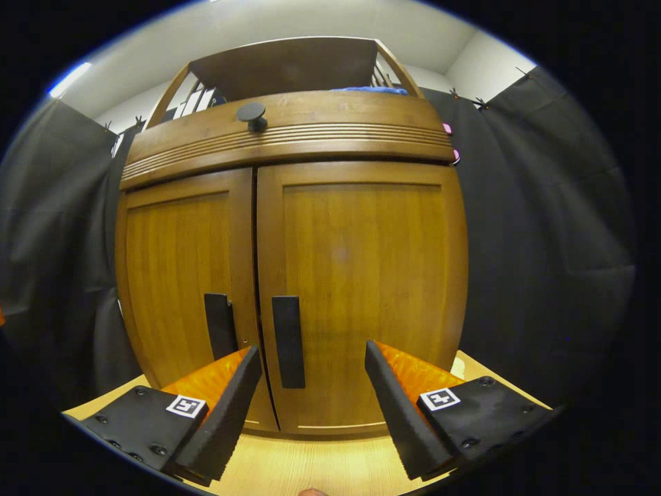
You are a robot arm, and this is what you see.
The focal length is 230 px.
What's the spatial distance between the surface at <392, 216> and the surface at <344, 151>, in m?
Approx. 0.117 m.
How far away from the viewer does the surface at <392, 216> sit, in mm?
Approx. 278 mm.
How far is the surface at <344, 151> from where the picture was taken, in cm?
Approx. 27.1 cm.
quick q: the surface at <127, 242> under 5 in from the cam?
Nope.
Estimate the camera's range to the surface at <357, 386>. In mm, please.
Approx. 278 mm.
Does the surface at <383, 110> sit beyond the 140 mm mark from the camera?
Yep.
